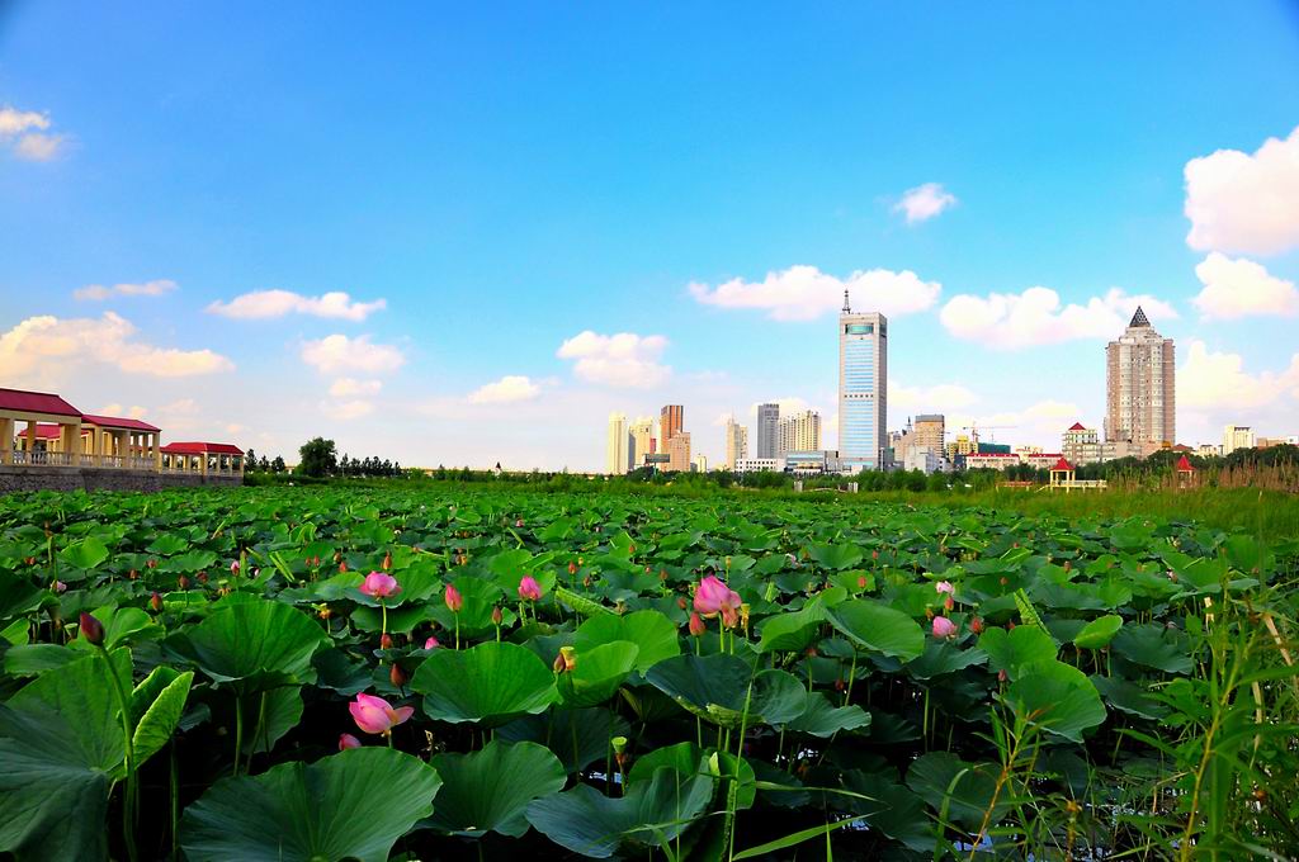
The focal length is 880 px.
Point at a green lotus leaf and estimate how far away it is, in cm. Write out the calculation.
Position in the image: (485, 683)
Edges: (411, 685), (553, 683)
Apparent size = √((553 − 411)² + (685 − 683)²) = 142 px
Real size ≈ 42.8 cm
Depth = focal length × real size / apparent size = 880 × 42.8 / 142 = 265.2 cm
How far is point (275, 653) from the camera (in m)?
2.661
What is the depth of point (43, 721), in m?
2.593
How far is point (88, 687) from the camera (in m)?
2.602
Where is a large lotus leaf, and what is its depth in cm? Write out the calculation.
Position in the image: (253, 644)
Edges: (166, 645), (326, 640)
Apparent size = √((326 − 166)² + (645 − 640)²) = 160 px
Real size ≈ 48.2 cm
Depth = focal length × real size / apparent size = 880 × 48.2 / 160 = 265.1 cm
